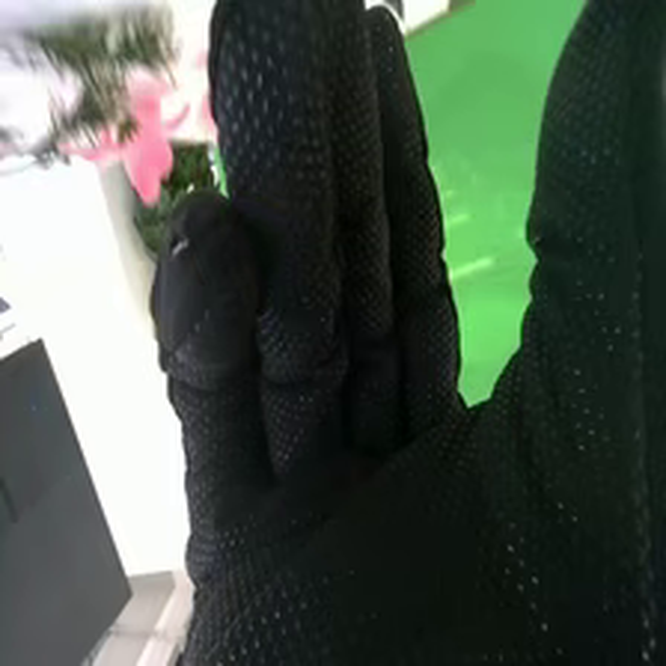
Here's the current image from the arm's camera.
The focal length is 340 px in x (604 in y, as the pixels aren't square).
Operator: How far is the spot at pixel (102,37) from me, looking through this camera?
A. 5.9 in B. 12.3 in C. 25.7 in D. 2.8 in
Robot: A
